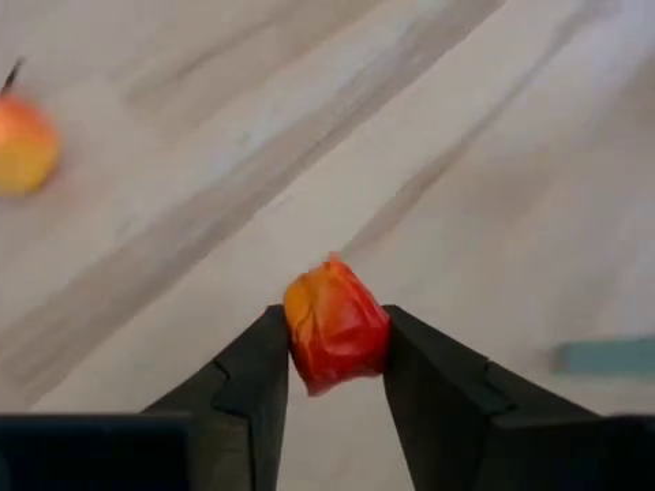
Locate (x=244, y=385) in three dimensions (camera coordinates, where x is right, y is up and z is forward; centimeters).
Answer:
(-1.3, -2.1, 6.5)

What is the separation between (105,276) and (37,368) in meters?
0.039

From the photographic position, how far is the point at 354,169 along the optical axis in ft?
0.703

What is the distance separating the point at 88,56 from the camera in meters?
0.182

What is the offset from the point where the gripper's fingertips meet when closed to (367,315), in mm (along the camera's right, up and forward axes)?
(8, 5, -15)

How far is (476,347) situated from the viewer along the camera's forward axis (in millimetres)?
209

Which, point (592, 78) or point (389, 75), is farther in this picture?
point (592, 78)

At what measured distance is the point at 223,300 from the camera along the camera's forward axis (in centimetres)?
17.3

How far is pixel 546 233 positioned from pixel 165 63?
8.31 inches

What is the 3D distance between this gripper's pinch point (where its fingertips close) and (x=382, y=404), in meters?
0.090

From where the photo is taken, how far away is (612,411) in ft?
0.743

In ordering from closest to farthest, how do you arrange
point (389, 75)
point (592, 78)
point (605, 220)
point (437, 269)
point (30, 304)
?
point (30, 304) < point (437, 269) < point (389, 75) < point (605, 220) < point (592, 78)

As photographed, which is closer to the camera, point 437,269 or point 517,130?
point 437,269

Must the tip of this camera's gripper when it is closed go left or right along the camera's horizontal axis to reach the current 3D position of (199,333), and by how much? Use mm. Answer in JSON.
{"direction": "left", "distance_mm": 50}

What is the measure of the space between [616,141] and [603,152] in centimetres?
1.6

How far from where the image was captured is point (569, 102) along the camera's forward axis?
0.286 m

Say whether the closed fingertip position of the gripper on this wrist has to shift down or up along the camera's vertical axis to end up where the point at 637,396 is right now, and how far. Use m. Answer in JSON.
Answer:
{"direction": "down", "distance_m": 0.057}

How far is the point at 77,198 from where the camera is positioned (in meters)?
0.163

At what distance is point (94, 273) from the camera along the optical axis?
15.8cm

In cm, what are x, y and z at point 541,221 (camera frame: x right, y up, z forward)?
(11.4, 1.3, 24.8)

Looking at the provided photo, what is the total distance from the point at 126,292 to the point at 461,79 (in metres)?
0.213

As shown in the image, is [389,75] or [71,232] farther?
[389,75]

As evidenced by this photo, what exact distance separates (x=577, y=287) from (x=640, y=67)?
0.610 feet

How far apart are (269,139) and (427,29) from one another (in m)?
0.129

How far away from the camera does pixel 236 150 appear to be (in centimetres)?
19.5

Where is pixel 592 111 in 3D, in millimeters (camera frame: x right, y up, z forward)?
(165, 84, 292)

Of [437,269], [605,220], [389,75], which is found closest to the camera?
[437,269]
